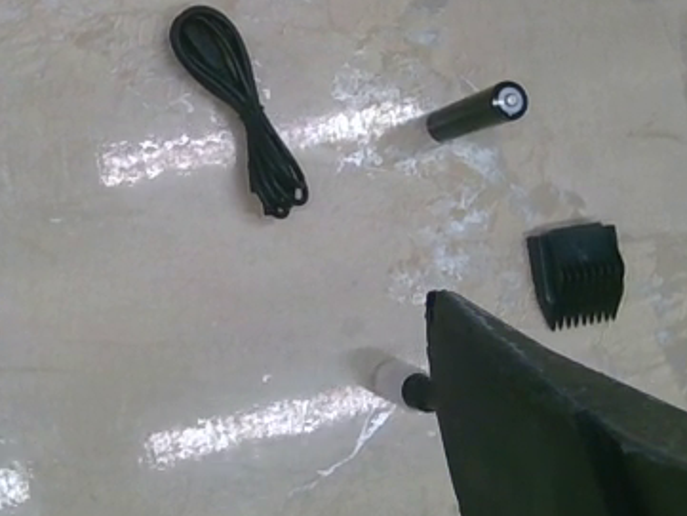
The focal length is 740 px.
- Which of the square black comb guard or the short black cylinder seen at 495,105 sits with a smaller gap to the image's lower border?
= the square black comb guard
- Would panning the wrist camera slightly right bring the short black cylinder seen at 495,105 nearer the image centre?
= yes
